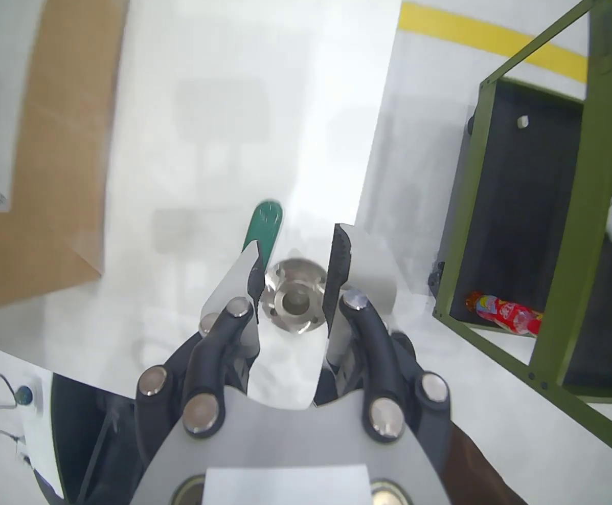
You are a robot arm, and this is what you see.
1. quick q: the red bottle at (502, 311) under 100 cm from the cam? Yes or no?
Yes
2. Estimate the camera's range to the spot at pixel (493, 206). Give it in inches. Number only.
24.6
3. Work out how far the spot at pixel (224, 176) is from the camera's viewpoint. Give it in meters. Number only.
0.180
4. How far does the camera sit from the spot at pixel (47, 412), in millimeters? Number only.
490
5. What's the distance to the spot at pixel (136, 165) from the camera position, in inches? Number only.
7.1
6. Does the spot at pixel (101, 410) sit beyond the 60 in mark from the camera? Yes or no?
No
